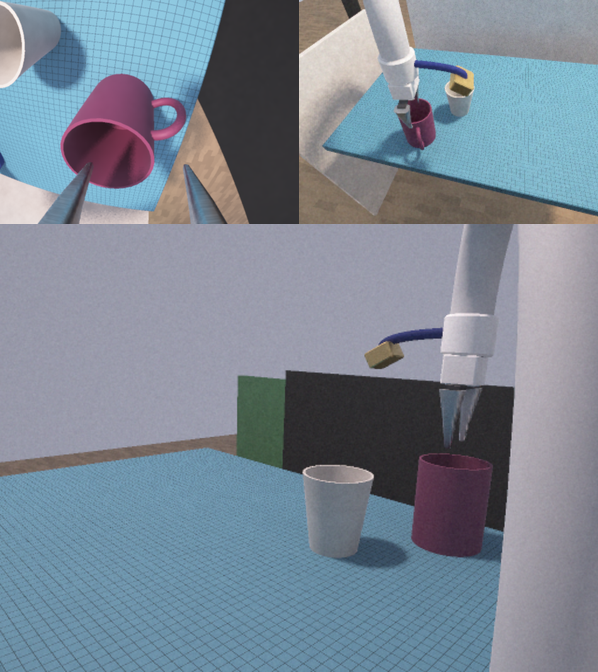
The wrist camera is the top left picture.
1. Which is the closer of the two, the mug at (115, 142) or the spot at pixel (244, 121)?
It's the mug at (115, 142).
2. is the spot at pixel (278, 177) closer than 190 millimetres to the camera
nope
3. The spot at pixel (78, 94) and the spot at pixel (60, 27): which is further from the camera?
The farther one is the spot at pixel (78, 94).
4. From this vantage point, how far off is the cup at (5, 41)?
I'd say 166 millimetres.
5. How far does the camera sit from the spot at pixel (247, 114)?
Looks like 550 millimetres.
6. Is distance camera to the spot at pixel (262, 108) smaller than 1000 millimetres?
yep
